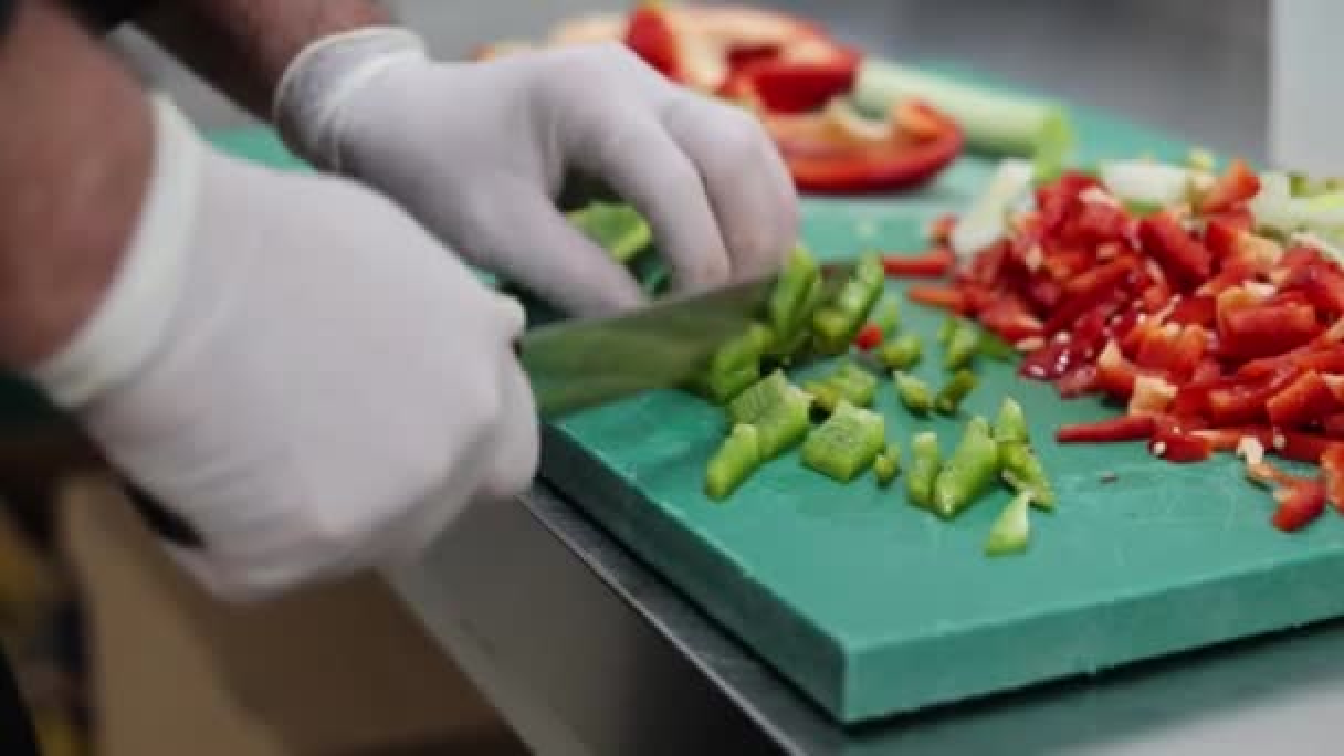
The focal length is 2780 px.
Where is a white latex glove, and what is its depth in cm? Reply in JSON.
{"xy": [529, 155], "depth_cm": 85.2}
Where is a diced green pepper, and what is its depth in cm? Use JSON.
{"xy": [849, 306], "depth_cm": 86.3}
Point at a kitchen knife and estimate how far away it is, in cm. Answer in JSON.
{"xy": [639, 343], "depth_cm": 79.6}
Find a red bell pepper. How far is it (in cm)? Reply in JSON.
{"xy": [861, 155], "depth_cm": 109.4}
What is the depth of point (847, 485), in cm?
78.1
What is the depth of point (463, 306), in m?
0.692
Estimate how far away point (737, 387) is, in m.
0.830
